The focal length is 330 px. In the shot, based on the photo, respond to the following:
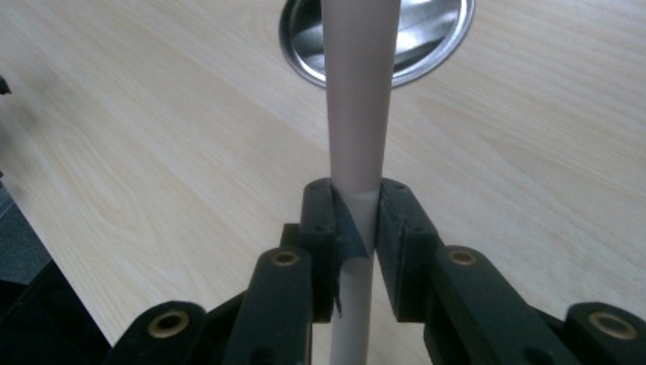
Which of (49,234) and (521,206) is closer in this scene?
(521,206)

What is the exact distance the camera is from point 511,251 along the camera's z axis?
0.179 m

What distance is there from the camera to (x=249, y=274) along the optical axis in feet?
0.692

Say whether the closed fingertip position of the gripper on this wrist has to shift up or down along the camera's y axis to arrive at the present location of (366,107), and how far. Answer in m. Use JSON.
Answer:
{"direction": "up", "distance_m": 0.023}

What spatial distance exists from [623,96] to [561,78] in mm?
33

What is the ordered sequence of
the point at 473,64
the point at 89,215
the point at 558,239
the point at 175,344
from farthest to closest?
the point at 89,215, the point at 473,64, the point at 558,239, the point at 175,344

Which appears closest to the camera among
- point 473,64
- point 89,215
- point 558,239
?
point 558,239

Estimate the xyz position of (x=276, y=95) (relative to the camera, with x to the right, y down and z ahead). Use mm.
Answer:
(-35, -66, 250)

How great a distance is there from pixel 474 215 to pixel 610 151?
82mm

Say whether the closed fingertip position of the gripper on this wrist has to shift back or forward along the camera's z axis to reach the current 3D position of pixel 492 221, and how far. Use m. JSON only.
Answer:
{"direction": "forward", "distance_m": 0.074}

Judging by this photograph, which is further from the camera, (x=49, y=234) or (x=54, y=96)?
(x=54, y=96)

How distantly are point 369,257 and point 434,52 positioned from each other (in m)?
0.182

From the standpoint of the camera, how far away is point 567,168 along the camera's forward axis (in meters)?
0.186

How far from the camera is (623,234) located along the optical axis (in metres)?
0.169

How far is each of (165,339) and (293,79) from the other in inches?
8.77

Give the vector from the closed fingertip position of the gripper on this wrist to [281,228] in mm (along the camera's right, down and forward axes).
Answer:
(-36, 24, 103)

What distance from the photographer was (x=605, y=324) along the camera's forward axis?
5.5cm

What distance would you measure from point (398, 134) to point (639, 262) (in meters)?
0.140

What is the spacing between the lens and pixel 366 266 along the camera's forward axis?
9.5 cm

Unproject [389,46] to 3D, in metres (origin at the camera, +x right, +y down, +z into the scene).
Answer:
(0.013, -0.027, 0.065)

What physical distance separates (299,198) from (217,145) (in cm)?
8.0

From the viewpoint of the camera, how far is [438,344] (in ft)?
0.226

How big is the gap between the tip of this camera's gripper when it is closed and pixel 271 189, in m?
0.121

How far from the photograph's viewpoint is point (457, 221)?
0.191 meters

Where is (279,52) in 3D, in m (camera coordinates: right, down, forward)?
(-0.034, -0.103, 0.262)

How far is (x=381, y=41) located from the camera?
0.209 ft

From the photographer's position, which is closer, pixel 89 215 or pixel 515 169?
pixel 515 169
